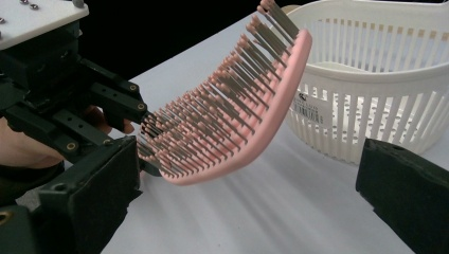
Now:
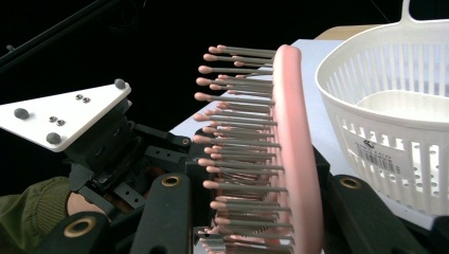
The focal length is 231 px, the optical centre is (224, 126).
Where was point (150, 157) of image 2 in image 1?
[95, 93]
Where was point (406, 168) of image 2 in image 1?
[327, 118]
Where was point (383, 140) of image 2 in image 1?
[314, 92]
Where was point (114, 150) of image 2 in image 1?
[57, 81]
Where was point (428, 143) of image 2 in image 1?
[344, 93]
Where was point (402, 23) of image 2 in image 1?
[343, 0]
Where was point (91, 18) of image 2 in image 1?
out of view
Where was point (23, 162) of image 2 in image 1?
out of view
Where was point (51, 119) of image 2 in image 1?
out of view
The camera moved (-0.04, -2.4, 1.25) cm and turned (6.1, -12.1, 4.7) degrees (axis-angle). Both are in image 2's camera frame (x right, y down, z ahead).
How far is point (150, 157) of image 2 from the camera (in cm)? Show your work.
Same point in image 1: (95, 93)
Lens distortion: small
Corrected for the turn = (95, 93) rotated by (-6.1, 12.1, -4.7) degrees = (153, 127)
Disparity in y = 127 − 157 = -30 px
Pixels from centre = 127 − 126 = 1 px
Depth = (focal length × move down − pixels from centre × move ahead) ÷ disparity = (231 × (-2.4) − 1 × 1.25) ÷ (-30) = (-554.4 − 1.25) ÷ (-30) = -555.65 ÷ (-30) = 18.5 cm
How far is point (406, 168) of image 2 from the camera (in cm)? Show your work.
Same point in image 1: (327, 118)
Lens distortion: small
Corrected for the turn = (327, 118) rotated by (-6.1, 12.1, -4.7) degrees = (392, 132)
Disparity in y = 132 − 168 = -36 px
Pixels from centre = 132 − 126 = 6 px
Depth = (focal length × move down − pixels from centre × move ahead) ÷ disparity = (231 × (-2.4) − 6 × 1.25) ÷ (-36) = (-554.4 − 7.5) ÷ (-36) = -561.9 ÷ (-36) = 15.6 cm
